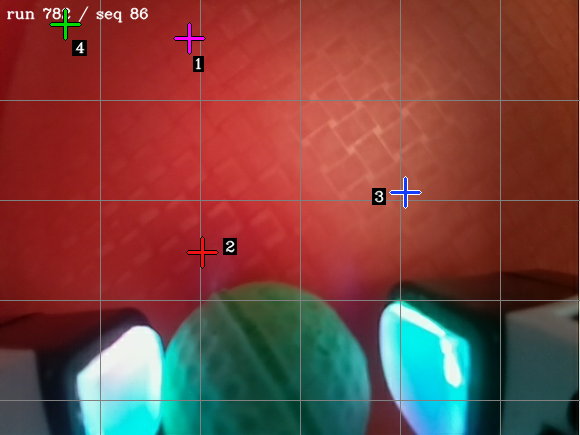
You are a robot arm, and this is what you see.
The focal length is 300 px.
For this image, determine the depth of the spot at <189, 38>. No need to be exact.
That's 7 centimeters.

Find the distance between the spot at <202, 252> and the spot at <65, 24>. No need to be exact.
Roughly 8 centimeters.

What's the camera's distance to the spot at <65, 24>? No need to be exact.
8 centimeters.

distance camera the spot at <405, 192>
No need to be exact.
Estimated at 7 centimeters.

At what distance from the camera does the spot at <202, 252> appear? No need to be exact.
About 7 centimeters from the camera.

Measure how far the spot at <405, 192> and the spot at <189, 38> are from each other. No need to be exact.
7 centimeters or so.

